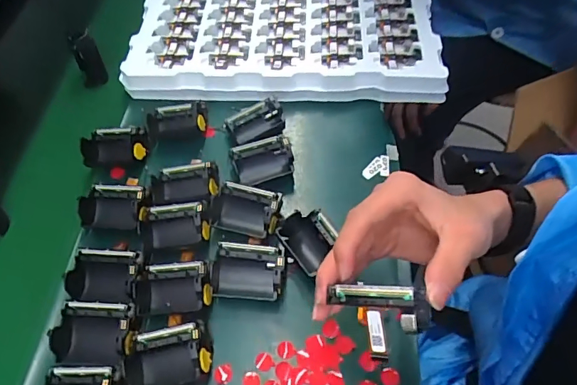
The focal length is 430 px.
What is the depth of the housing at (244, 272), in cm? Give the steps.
Endpoints: (211, 272), (285, 272)
Actual span ≈ 7.5 cm
Span in pixels = 285 - 211 = 74 px
Depth = focal length × actual span / span in pixels = 430 × 7.5 / 74 = 43.6 cm
